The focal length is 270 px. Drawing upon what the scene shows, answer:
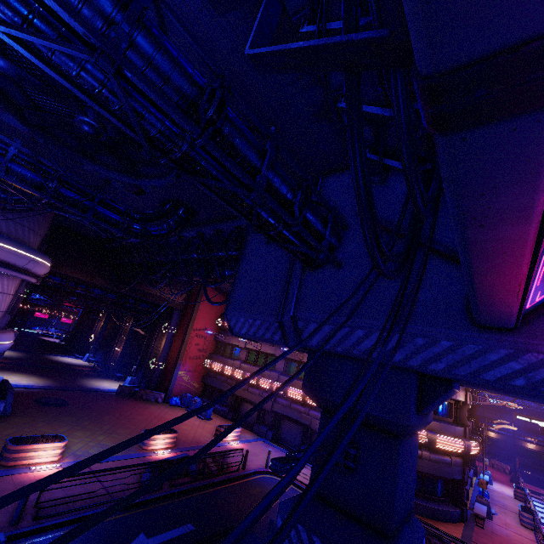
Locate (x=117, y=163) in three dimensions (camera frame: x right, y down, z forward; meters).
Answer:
(-5.41, -3.80, 9.55)

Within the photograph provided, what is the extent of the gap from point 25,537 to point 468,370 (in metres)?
13.7

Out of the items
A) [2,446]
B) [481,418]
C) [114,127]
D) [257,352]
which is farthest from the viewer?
[481,418]

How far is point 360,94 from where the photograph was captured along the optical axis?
284 centimetres

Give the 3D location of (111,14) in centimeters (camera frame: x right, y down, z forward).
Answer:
(-177, -285, 300)

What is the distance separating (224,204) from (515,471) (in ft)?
145

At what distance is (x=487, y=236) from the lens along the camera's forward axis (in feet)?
7.43

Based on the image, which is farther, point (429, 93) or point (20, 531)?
point (20, 531)

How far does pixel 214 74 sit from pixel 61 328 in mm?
78523

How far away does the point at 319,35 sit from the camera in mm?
4082

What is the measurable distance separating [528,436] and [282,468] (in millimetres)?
65775

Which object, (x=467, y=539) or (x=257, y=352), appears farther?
(x=257, y=352)

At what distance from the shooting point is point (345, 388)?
6742 millimetres

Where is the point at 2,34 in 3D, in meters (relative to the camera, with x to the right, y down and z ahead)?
(-2.87, -2.53, 2.90)

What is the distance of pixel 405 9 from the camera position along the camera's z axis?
107 cm

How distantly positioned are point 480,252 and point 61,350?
5336 centimetres

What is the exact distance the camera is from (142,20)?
10.5 ft

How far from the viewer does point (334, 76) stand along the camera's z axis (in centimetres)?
527

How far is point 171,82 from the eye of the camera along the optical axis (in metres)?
3.60

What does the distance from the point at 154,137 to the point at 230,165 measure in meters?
1.12

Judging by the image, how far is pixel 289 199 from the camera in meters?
5.64

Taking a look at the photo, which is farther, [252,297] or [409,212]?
[252,297]

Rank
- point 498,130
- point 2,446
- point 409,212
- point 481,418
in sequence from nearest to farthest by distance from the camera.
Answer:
point 498,130 → point 409,212 → point 2,446 → point 481,418
